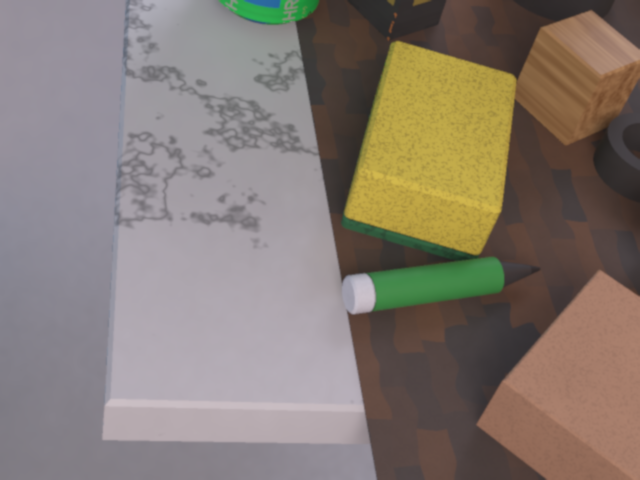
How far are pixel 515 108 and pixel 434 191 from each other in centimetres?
13.1

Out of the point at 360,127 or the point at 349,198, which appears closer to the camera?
the point at 349,198

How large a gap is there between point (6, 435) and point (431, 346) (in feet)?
3.55

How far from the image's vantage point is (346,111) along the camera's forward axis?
0.51 meters

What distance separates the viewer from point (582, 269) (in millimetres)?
470

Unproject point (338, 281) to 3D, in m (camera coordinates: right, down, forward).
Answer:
(0.008, 0.018, 0.438)

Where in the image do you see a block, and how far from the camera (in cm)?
(578,76), 50.3 cm

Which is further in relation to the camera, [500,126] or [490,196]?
[500,126]

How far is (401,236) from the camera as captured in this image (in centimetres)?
45.4

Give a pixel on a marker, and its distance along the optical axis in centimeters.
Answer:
[430, 283], 42.7 centimeters

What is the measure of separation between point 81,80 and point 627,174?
1505 millimetres

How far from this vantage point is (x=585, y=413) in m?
0.38

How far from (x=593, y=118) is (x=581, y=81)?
2.8 centimetres

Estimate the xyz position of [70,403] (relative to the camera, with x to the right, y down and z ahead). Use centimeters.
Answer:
(-35.1, 23.0, 142.2)

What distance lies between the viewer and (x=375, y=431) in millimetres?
391

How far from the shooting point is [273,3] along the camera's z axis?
0.53 metres

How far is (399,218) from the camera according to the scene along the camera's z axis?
445mm

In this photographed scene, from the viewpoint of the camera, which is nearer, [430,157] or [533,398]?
[533,398]

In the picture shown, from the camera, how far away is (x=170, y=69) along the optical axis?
0.51 metres
